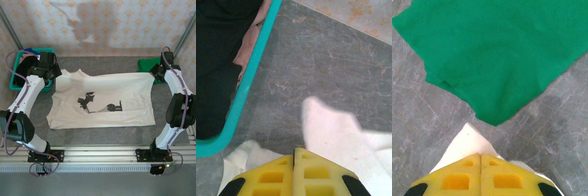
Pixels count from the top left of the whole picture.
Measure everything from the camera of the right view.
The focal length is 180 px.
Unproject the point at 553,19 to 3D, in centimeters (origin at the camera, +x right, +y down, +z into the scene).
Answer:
(6.7, -8.3, 19.1)

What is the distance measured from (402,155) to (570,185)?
0.784 ft

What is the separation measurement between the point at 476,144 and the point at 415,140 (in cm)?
18.4

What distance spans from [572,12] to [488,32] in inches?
3.58

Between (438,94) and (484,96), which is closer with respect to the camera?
(484,96)

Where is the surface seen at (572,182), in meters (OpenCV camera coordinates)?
(0.092, 0.094, 0.206)

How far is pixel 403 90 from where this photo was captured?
281mm

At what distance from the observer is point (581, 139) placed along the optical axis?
20.4cm

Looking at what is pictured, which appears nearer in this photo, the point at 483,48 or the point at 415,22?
the point at 483,48

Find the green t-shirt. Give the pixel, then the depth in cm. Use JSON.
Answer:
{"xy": [517, 45], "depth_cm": 19.8}

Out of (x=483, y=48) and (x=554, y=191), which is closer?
(x=554, y=191)

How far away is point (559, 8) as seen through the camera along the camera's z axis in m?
0.193

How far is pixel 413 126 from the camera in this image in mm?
273

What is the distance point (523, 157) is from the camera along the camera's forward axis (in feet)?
0.730

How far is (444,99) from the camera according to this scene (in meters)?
0.258

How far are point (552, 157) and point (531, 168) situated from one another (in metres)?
0.028

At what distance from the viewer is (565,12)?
0.192 m

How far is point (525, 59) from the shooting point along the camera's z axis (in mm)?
197
